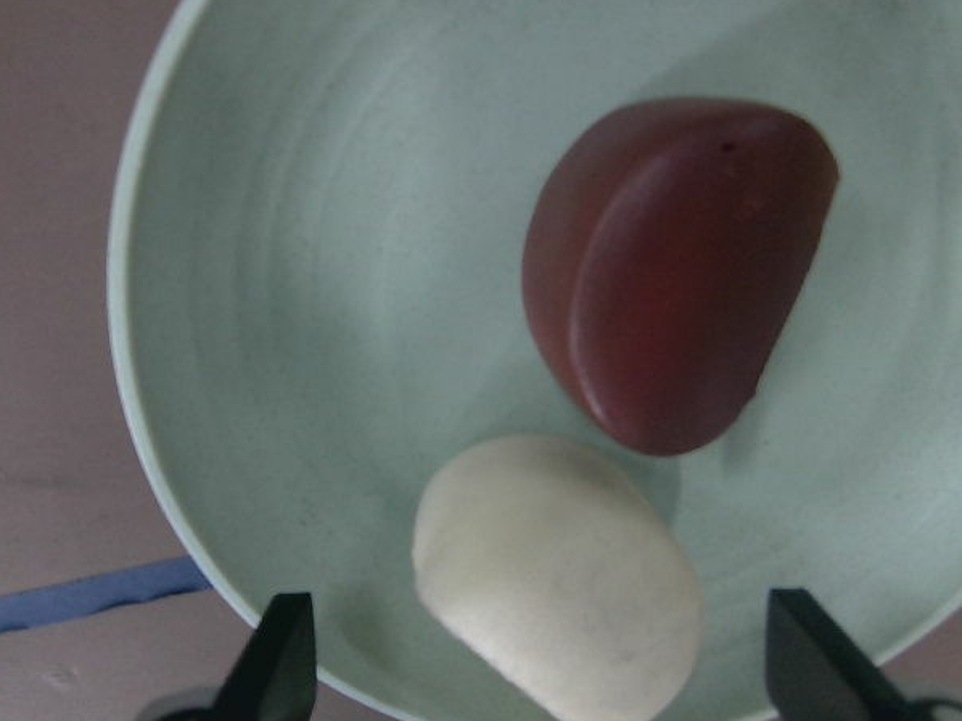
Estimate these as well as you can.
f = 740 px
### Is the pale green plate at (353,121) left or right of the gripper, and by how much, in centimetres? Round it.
Left: 4 cm

